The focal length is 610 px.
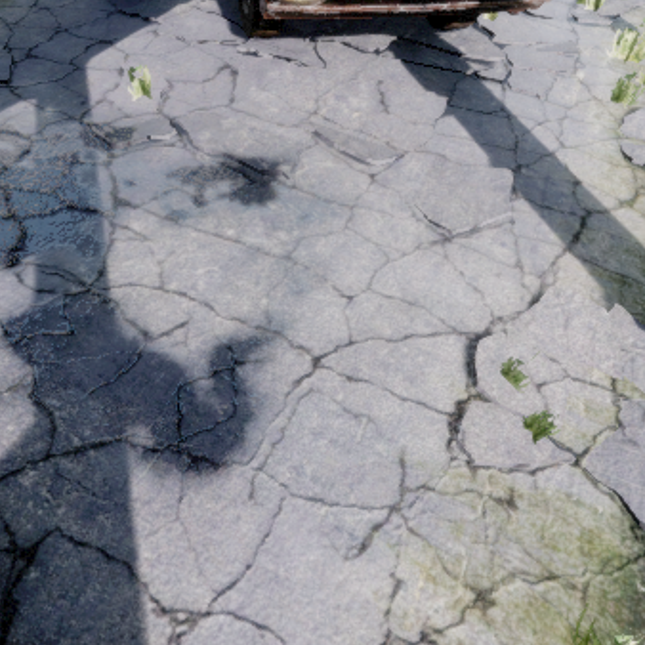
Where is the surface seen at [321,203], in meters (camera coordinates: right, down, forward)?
(-0.02, -1.01, 4.97)

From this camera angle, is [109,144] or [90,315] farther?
[109,144]

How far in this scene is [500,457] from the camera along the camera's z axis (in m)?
3.69

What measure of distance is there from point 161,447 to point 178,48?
476cm

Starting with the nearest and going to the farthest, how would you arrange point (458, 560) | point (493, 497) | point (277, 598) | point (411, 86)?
point (277, 598) < point (458, 560) < point (493, 497) < point (411, 86)

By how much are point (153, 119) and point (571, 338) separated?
4040 mm

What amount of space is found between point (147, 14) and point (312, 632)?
6.62 metres

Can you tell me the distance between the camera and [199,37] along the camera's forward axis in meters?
6.52

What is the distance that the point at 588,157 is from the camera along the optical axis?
5.75 m

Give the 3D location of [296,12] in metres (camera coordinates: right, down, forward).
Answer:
(-0.24, -2.86, 5.24)

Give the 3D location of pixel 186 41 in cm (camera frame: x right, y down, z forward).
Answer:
(-157, -322, 649)

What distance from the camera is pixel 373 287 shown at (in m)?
4.45

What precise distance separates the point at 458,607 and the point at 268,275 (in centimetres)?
232

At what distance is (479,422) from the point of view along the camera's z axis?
12.5 feet

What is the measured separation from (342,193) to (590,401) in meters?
2.41

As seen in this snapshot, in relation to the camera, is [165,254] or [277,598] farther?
[165,254]

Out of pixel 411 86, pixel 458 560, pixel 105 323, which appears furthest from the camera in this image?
pixel 411 86

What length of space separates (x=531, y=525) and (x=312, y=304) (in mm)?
1852

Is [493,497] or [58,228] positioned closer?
[493,497]

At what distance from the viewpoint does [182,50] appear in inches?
251

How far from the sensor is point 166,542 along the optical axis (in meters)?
3.25

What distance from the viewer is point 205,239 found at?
15.0 ft

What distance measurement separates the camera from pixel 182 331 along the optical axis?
13.3ft
